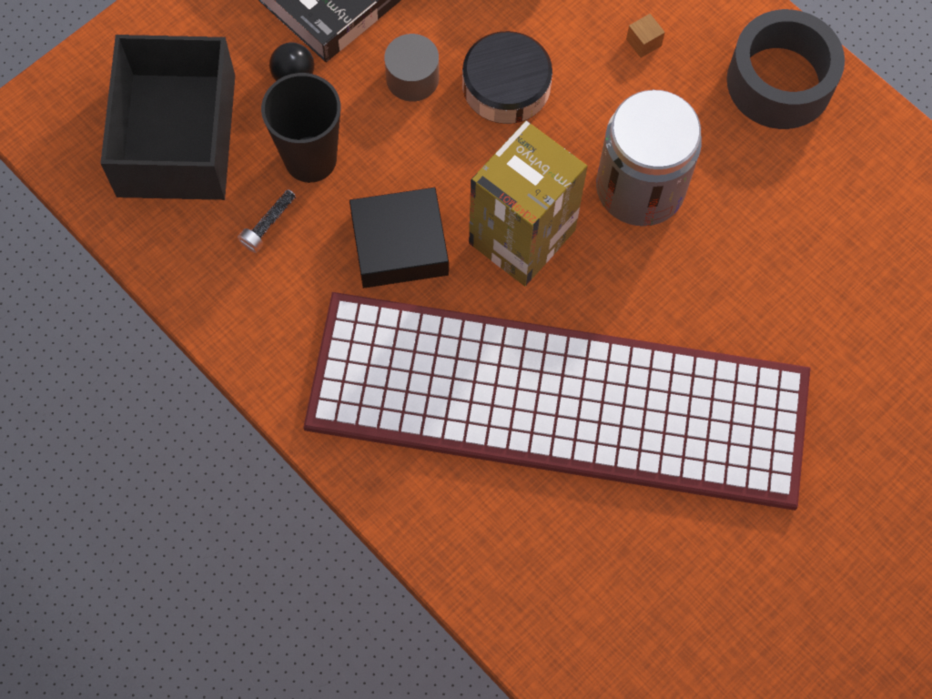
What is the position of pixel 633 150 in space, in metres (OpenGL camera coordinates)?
(0.144, 0.171, -1.292)

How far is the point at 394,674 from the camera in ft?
6.68

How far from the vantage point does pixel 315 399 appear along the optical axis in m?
1.32

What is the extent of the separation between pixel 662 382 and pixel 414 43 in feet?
1.31

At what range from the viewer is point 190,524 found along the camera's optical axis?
82.88 inches

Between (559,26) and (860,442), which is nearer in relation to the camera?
(860,442)

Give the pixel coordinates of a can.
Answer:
(507,76)

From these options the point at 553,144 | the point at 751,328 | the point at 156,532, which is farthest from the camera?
the point at 156,532

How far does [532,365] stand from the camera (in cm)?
132.9

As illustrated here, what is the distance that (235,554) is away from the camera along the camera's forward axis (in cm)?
209.1

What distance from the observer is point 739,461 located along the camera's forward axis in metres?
1.30

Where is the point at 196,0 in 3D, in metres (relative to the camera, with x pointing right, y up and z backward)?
(-0.265, 0.343, -1.474)

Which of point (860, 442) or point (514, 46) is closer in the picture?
point (860, 442)

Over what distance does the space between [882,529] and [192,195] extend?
68.9cm

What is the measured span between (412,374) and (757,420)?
305 millimetres

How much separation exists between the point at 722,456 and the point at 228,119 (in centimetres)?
55.3

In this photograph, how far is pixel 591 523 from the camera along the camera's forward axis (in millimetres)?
1297

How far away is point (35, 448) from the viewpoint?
7.024 feet
